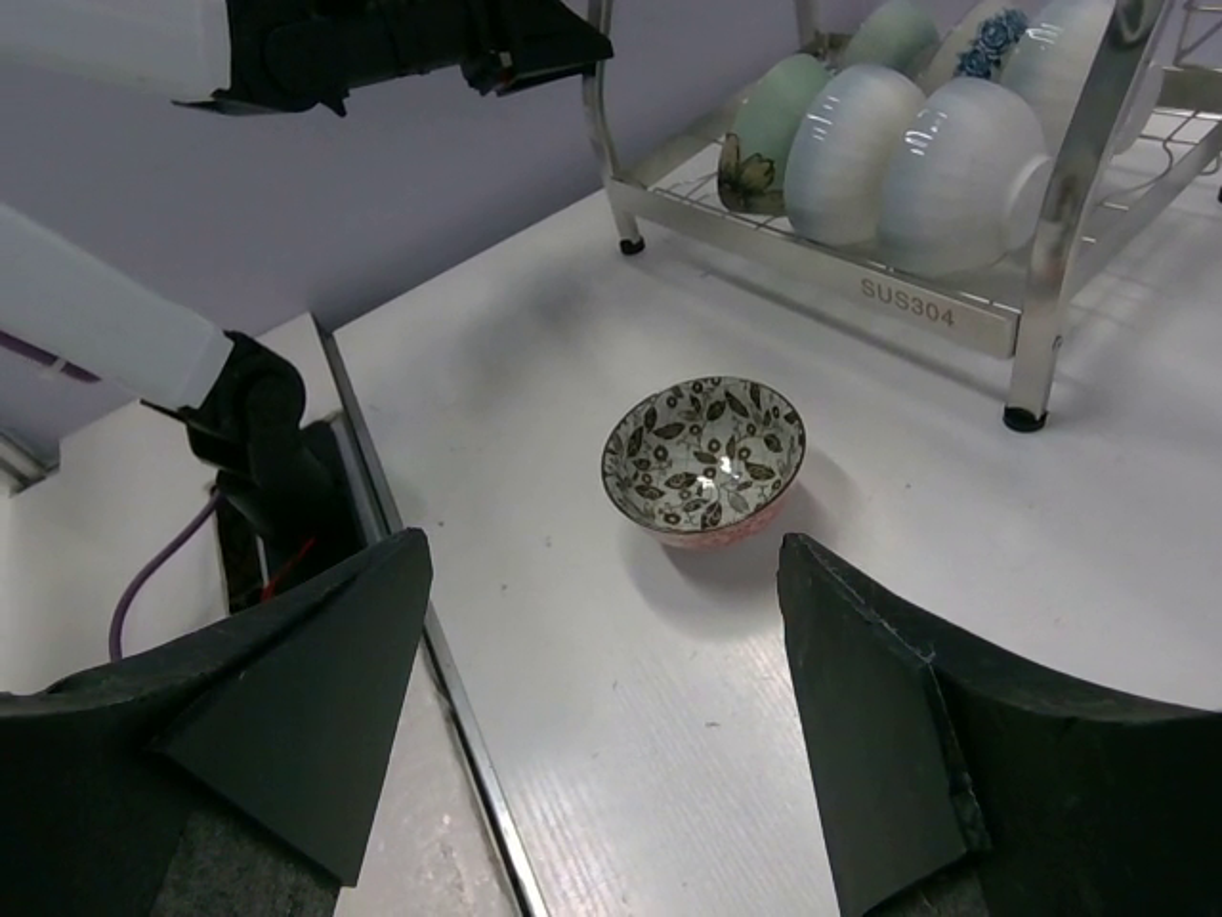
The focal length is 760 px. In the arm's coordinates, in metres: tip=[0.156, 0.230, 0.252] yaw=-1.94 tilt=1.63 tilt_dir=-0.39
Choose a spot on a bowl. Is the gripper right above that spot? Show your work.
Bowl: at (701, 459)
Where the gripper would land: (784, 879)
Gap right in the image ≈ -0.017 m
Gap up in the image ≈ 0.233 m
Image right, in the arm's axes = (cos(yaw), sin(yaw)) = (cos(-1.94), sin(-1.94)) = (-0.361, -0.933)
Image up, in the arm's axes = (-sin(yaw), cos(yaw)) = (0.933, -0.361)
Move = gap right × image right + gap up × image up = -0.017 × (-0.361, -0.933) + 0.233 × (0.933, -0.361) = (0.224, -0.068) m
Target = tip + move = (0.156, 0.230) + (0.224, -0.068) = (0.380, 0.162) m
Distance to move = √(0.224² + (-0.068)²) = 0.234 m
Lined up (within 0.02 m)? 0.234 ≥ 0.02, so no
